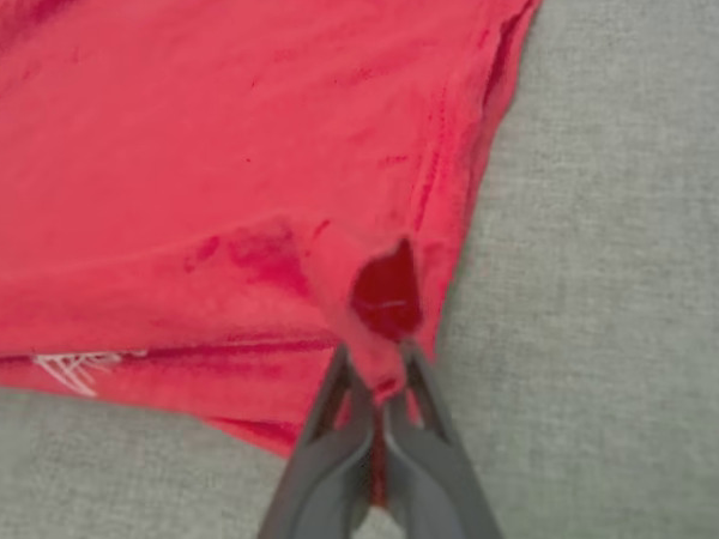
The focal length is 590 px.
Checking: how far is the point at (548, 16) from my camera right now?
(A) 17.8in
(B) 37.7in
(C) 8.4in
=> C
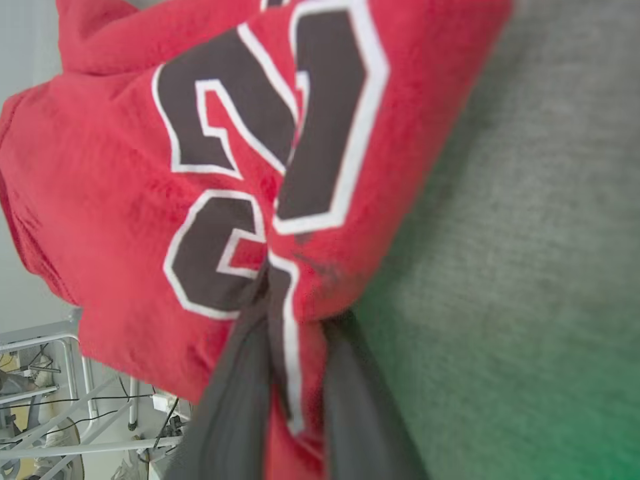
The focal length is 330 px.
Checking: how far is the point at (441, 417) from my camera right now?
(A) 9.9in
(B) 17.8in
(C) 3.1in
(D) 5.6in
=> C
